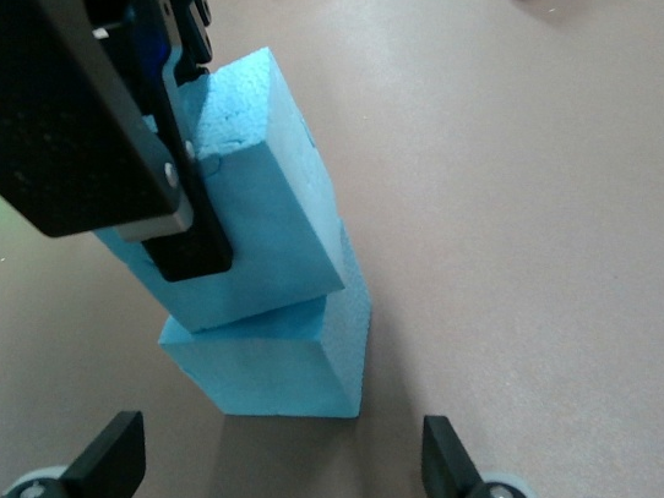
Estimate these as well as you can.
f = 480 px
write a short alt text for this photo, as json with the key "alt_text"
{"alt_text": "a black gripper holding one light blue foam-like block against another on a plain grayish-brown surface"}
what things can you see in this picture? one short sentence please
there are two light blue blocks, a black gripper at the upper left, and two black finger tips along the bottom edge, all over a plain grayish-brown surface.
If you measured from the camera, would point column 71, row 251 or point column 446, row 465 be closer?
Point column 446, row 465.
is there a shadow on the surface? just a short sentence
yes, there's a soft shadow on the surface.
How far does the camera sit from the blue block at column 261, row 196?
126 millimeters.
